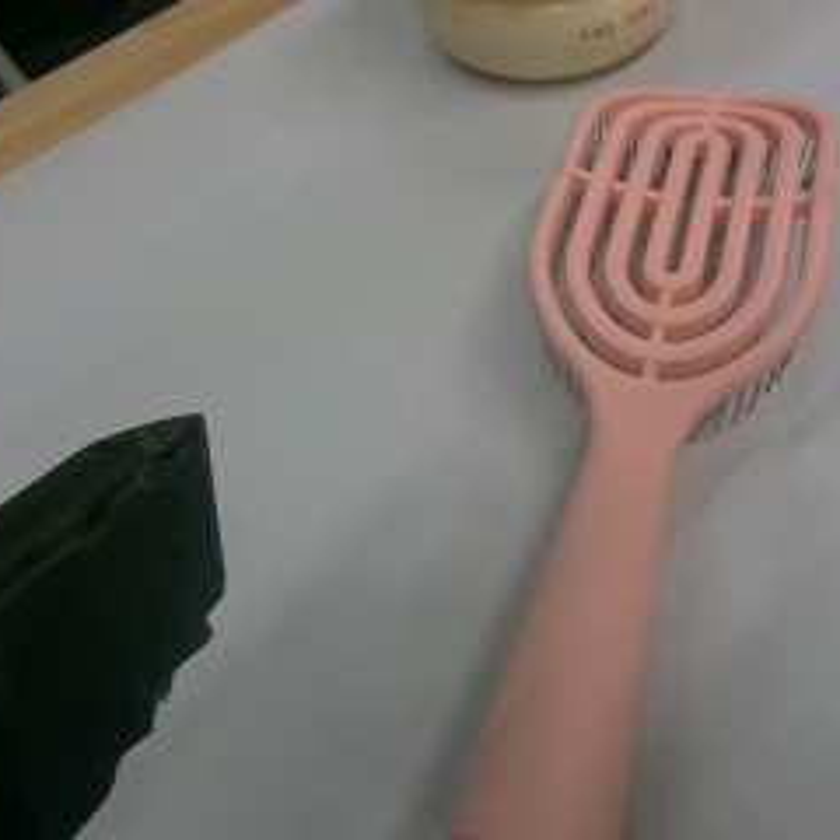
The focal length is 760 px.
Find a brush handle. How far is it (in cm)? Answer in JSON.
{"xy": [551, 771], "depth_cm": 12.4}
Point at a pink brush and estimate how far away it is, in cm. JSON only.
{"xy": [684, 225], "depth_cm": 19.9}
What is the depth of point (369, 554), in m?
0.189
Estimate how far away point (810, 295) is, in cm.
17.2
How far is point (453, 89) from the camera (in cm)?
29.1
